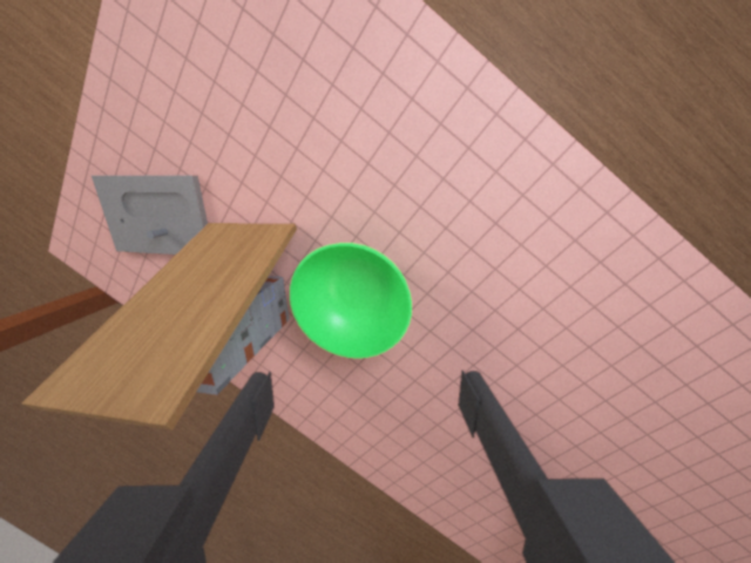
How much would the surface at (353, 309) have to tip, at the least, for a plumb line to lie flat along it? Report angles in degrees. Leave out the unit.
84
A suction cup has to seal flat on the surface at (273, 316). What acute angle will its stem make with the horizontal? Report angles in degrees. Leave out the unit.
0
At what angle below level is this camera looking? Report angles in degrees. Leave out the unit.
67
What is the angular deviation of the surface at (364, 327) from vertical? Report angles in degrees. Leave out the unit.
46
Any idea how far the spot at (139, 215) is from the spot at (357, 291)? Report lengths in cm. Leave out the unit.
33
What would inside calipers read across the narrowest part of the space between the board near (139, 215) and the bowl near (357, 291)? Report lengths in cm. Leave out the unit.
15
